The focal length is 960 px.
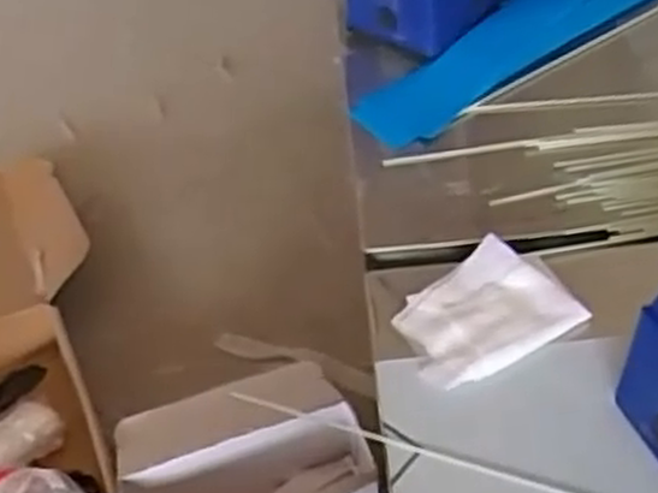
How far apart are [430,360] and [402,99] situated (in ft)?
0.631

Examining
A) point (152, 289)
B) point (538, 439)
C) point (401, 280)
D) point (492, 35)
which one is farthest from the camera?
point (152, 289)

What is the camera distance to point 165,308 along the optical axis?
107.1cm

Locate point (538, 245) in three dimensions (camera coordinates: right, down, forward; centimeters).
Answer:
(10.8, -0.1, 49.8)

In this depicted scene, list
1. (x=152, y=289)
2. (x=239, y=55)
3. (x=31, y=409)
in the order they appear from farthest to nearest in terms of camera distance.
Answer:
1. (x=239, y=55)
2. (x=152, y=289)
3. (x=31, y=409)

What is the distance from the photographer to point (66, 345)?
0.999m

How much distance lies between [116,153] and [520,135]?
819 millimetres

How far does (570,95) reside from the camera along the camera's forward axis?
57.4 centimetres

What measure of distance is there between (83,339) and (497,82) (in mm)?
636

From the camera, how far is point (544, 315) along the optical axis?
46.1cm

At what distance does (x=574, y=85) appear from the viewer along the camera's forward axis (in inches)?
22.73

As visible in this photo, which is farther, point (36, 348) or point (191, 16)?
point (191, 16)

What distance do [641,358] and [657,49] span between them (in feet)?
0.890

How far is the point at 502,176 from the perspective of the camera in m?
0.537

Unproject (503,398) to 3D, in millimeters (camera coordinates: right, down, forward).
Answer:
(78, 67, 436)

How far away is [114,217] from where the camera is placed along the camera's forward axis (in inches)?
46.09

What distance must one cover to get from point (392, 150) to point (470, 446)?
0.195 meters

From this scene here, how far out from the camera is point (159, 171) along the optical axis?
1248mm

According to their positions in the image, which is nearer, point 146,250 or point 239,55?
point 146,250

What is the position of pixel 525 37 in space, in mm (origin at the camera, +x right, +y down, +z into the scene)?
(124, -131, 599)

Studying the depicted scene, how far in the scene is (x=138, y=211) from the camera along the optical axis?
118.6 centimetres

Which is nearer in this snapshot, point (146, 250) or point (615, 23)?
point (615, 23)

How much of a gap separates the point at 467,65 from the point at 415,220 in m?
0.129
